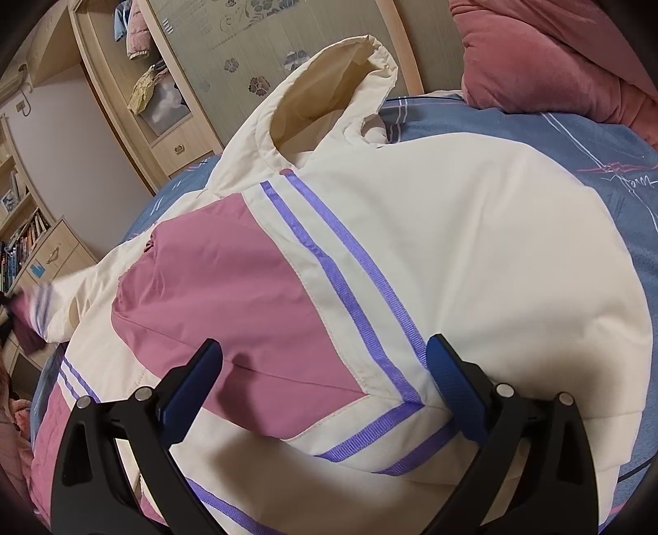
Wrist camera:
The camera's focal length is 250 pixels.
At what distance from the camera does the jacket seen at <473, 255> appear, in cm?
10.8
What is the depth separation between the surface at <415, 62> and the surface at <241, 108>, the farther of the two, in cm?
22.5
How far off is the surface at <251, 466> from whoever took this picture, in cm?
8.2
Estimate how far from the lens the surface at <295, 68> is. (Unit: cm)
61.9
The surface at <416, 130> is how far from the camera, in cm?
33.1
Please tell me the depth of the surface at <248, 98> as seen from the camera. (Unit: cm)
71.8
